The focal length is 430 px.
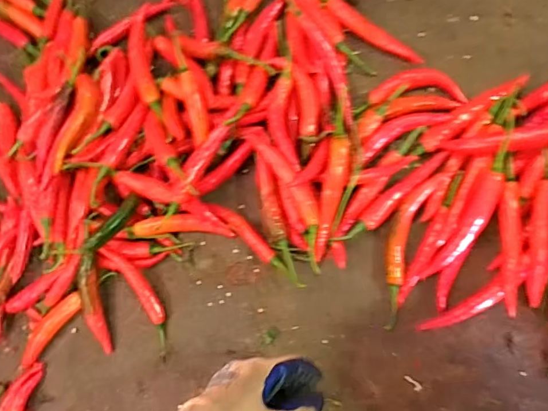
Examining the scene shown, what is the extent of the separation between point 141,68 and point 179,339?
0.33 m

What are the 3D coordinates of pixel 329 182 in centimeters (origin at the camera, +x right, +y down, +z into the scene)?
(6.1, -2.4, 46.0)

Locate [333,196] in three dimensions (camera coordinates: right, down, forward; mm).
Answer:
(66, -10, 460)

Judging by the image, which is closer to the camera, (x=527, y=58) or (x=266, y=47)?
(x=527, y=58)

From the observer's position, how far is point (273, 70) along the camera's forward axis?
20.60 inches

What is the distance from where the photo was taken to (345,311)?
0.48 metres

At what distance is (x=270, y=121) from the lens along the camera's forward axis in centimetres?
50.0

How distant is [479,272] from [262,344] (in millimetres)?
260

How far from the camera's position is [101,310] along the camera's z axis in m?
0.55

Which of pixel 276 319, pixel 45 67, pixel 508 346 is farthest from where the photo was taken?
pixel 45 67

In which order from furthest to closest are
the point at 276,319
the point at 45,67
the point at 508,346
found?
1. the point at 45,67
2. the point at 276,319
3. the point at 508,346

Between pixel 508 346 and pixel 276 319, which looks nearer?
pixel 508 346

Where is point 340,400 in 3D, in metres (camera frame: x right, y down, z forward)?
(0.076, 0.222, 0.469)

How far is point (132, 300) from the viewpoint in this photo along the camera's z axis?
550mm

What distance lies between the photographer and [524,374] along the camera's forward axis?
1.375 feet

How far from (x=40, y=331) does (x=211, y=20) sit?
445mm

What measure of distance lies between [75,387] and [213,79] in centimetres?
41.8

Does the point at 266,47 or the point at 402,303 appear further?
the point at 266,47

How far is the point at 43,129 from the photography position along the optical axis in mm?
562

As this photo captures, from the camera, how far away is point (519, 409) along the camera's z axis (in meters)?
0.42

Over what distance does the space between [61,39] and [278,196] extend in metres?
0.35

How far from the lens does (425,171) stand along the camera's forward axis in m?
0.46

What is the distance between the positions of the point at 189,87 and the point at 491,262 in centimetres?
38.5
